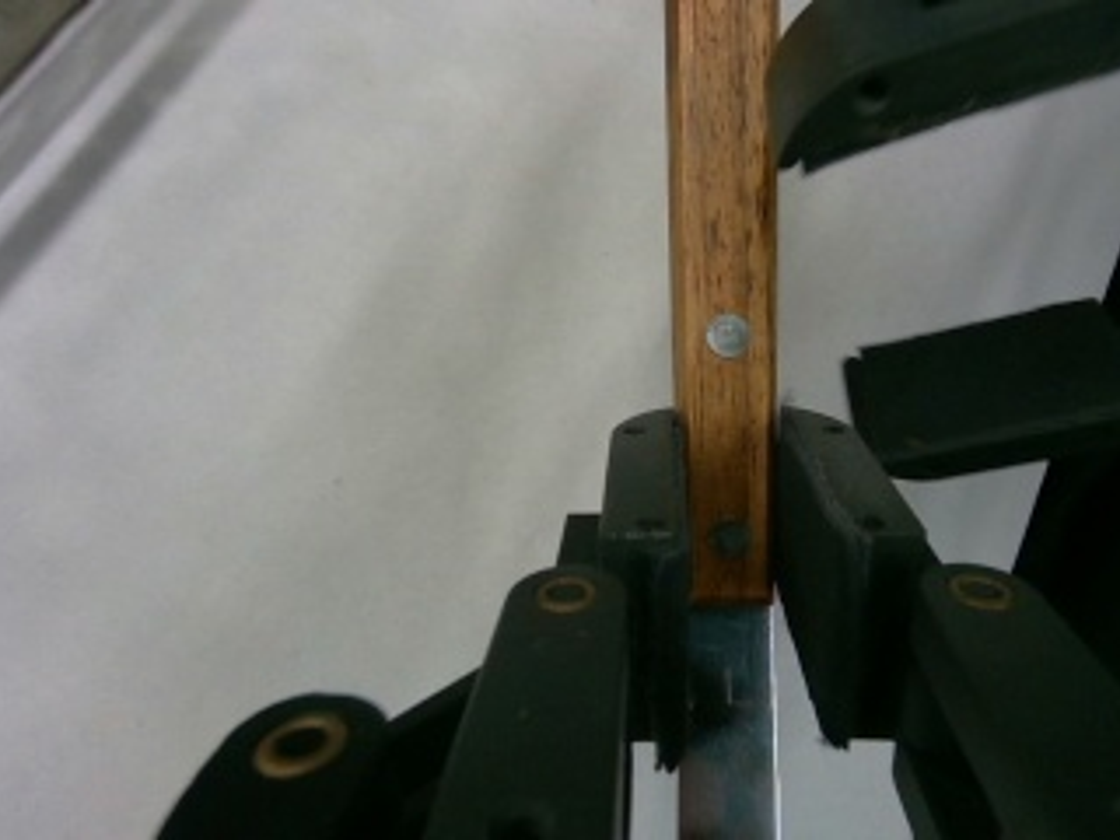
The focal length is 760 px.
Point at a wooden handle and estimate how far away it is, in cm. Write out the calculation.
Position in the image: (705, 75)
Edge pixels: (673, 301), (771, 301)
Size in pixels = 771 − 673 = 98 px
True size ≈ 1.1 cm
Depth = focal length × true size ÷ size in pixels = 760 × 1.1 ÷ 98 = 8.5 cm
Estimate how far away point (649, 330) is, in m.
0.175
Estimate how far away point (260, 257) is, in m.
0.161
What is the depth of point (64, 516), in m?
0.144
